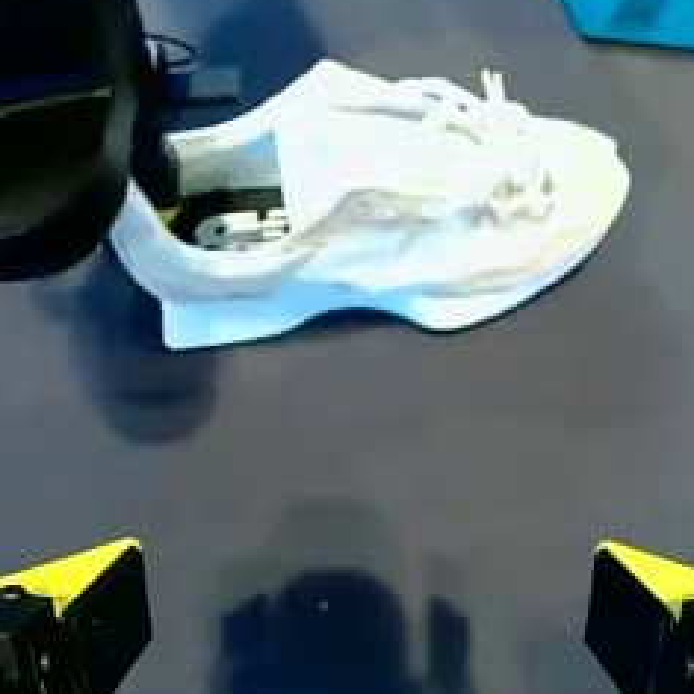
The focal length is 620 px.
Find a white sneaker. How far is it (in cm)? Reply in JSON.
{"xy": [403, 222], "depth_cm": 27.7}
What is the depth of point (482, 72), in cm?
42.7
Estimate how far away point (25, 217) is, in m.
0.147
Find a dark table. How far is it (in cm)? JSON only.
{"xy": [568, 459], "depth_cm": 33.4}
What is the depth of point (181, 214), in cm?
32.2
